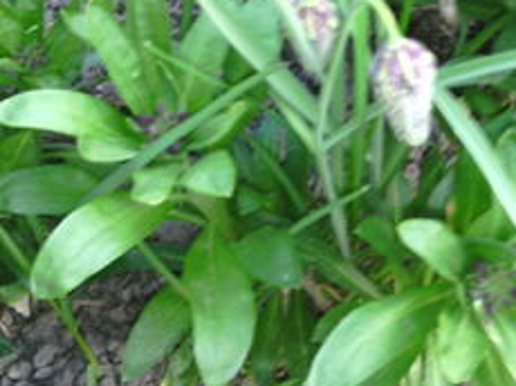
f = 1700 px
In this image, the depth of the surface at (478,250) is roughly 502 mm.
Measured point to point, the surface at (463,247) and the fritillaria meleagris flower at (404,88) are 107 mm apart.
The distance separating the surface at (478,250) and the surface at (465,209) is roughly 21 mm.
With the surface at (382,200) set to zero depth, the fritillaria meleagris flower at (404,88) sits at -122 mm.
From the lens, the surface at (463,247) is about 504 mm away.
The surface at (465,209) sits 520 mm from the camera.
